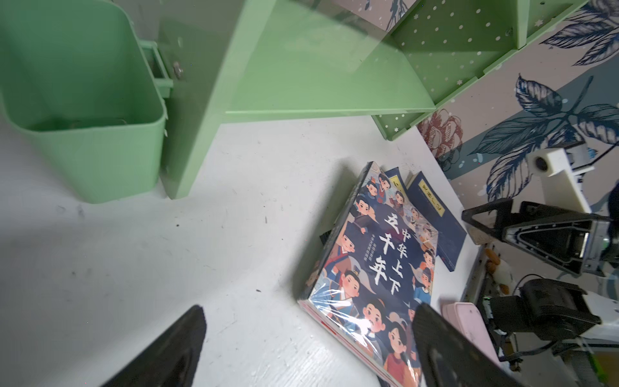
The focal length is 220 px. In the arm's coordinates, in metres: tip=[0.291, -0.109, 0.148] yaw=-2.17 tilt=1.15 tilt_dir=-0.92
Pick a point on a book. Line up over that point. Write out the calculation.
Book: at (368, 284)
Spot straight below the gripper: (214, 329)
Offset right in the image ≈ 0.160 m
Offset up in the image ≈ 0.044 m
Image right, in the arm's axes = (cos(yaw), sin(yaw)) = (cos(-2.17), sin(-2.17)) = (-0.564, -0.826)
Image up, in the arm's axes = (-sin(yaw), cos(yaw)) = (0.826, -0.564)
Move = offset right × image right + offset up × image up = 0.160 × (-0.564, -0.826) + 0.044 × (0.826, -0.564) = (-0.054, -0.157) m
Goal = tip + move = (0.291, -0.109) + (-0.054, -0.157) = (0.237, -0.266) m
Length of the move = √((-0.054)² + (-0.157)²) = 0.166 m
Lined up before moving (within 0.02 m)? 0.166 ≥ 0.02, so no
